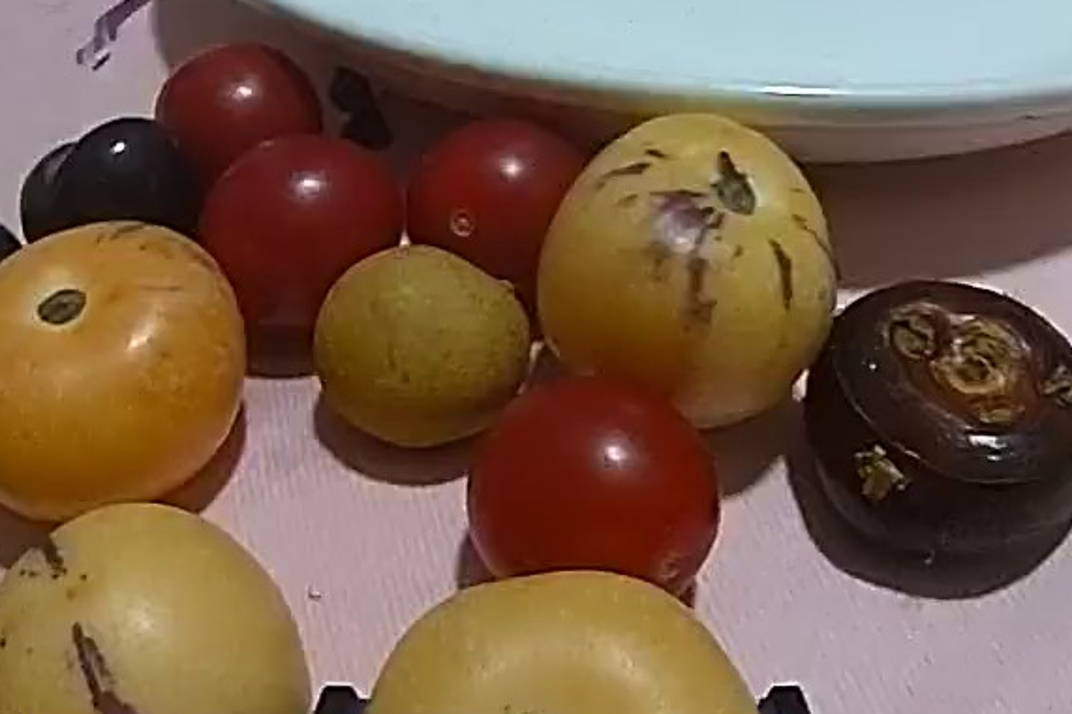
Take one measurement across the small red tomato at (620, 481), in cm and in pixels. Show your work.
Real size ≈ 2.9 cm
Endpoints: (469, 470), (718, 489)
Apparent size = sqrt((718 - 469)^2 + (489 - 470)^2) = 250 px
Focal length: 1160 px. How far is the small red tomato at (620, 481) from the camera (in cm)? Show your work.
Distance from the camera = focal length * real size / apparent size = 1160 * 2.9 / 250 = 13.5 cm
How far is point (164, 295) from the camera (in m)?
0.142
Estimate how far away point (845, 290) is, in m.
0.179
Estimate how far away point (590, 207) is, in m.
0.144
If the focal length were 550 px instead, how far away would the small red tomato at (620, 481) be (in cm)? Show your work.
Distance from the camera = focal length * real size / apparent size = 550 * 2.9 / 250 = 6.4 cm
